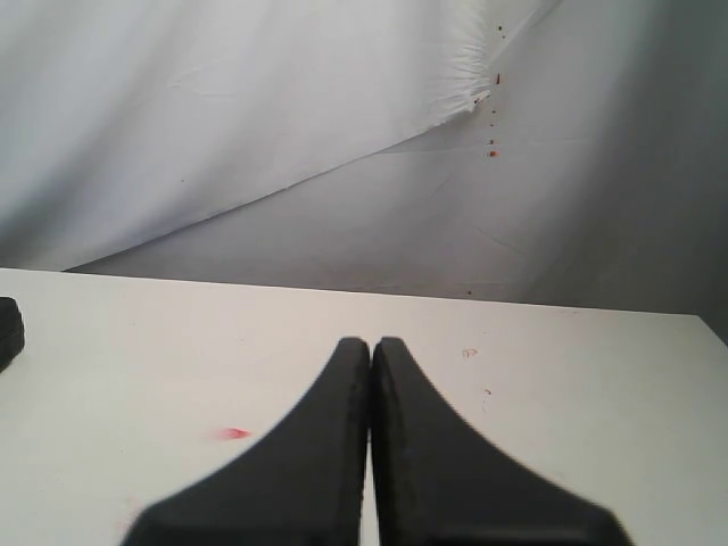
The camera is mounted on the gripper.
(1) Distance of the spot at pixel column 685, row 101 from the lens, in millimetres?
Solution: 834mm
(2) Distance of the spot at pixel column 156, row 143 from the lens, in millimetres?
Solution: 888mm
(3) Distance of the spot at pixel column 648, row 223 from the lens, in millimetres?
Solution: 904mm
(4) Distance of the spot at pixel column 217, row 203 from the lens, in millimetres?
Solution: 926mm
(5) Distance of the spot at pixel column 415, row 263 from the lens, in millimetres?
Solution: 949mm
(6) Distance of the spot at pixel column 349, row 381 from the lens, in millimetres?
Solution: 94mm
